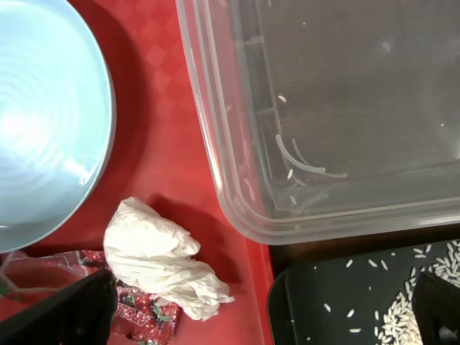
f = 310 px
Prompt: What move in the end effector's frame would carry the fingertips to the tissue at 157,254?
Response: left by 6.2 centimeters, down by 4.7 centimeters, forward by 7.1 centimeters

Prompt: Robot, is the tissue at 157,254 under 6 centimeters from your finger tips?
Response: nope

